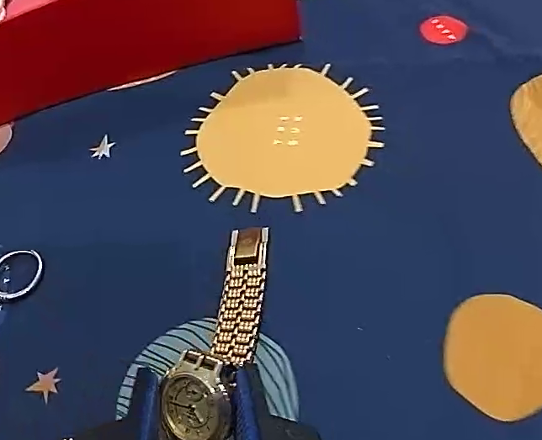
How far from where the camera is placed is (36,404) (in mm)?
134

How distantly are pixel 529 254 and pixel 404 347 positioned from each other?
0.048 m

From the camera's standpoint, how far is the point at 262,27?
20.3 centimetres

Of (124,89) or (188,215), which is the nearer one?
(188,215)

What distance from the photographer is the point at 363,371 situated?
12.8 cm

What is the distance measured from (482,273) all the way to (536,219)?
0.028 m

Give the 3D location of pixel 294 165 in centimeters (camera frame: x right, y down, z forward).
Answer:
(0.8, -1.8, 17.2)

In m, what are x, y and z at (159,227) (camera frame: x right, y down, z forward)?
(-0.036, 0.002, 0.166)

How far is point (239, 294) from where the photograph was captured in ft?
0.475

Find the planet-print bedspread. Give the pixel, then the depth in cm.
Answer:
(491,163), 16.1 cm

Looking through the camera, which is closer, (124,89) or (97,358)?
(97,358)

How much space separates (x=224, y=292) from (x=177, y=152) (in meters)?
0.062

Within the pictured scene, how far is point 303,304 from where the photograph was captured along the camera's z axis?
142mm

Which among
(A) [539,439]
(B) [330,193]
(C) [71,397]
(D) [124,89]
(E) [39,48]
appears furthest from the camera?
(D) [124,89]

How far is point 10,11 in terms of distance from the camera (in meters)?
0.296

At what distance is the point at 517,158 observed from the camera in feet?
0.528

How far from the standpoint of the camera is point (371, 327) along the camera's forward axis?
0.444ft

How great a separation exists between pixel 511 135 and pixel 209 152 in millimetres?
106

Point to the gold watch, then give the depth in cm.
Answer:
(194, 413), 11.8 cm
